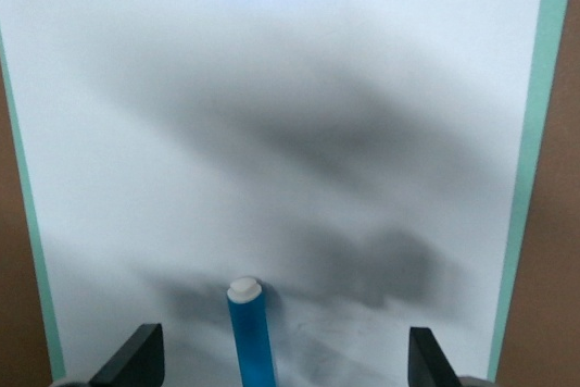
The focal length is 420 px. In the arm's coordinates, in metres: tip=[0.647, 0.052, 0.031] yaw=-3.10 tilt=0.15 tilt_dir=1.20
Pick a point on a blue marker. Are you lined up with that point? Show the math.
Blue marker: pixel (253, 357)
Spot straight below the gripper: (297, 296)
Offset right in the picture: about -0.019 m
Offset up in the picture: about -0.022 m
Picture right, in the arm's axes = (cos(yaw), sin(yaw)) = (cos(-3.10), sin(-3.10)) = (-0.999, -0.042)
Picture up, in the arm's axes = (-sin(yaw), cos(yaw)) = (0.042, -0.999)
Move = offset right * picture right + offset up * picture up = -0.019 * (-0.999, -0.042) + (-0.022) * (0.042, -0.999) = (0.018, 0.023) m
New position = tip + move = (0.647, 0.052) + (0.018, 0.023) = (0.665, 0.075) m
Distance to move = sqrt(0.018^2 + 0.023^2) = 0.029 m
Lined up (within 0.02 m)? 0.029 >= 0.02, so no
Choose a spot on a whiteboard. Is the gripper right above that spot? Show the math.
Whiteboard: pixel (293, 139)
Spot straight below the gripper: (297, 296)
Offset right in the picture: about 0.000 m
Offset up in the picture: about 0.073 m
Picture right, in the arm's axes = (cos(yaw), sin(yaw)) = (cos(-3.10), sin(-3.10)) = (-0.999, -0.042)
Picture up, in the arm's axes = (-sin(yaw), cos(yaw)) = (0.042, -0.999)
Move = offset right * picture right + offset up * picture up = 0.000 * (-0.999, -0.042) + 0.073 * (0.042, -0.999) = (0.003, -0.073) m
New position = tip + move = (0.647, 0.052) + (0.003, -0.073) = (0.650, -0.021) m
Distance to move = sqrt(0.003^2 + (-0.073)^2) = 0.073 m
Lined up (within 0.02 m)? 0.073 >= 0.02, so no
